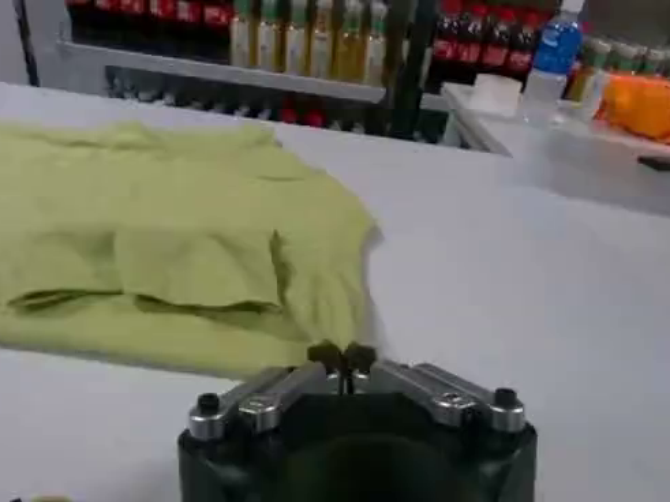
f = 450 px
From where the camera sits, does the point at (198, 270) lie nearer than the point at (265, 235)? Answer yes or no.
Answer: yes
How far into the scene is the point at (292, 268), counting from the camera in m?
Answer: 0.302 m
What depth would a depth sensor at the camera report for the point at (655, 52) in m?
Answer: 1.272 m
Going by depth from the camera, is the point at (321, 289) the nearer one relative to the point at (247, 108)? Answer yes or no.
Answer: yes
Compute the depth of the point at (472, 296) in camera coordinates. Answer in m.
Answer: 0.308 m
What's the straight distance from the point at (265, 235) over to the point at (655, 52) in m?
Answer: 1.452 m
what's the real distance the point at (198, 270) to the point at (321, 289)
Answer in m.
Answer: 0.076 m
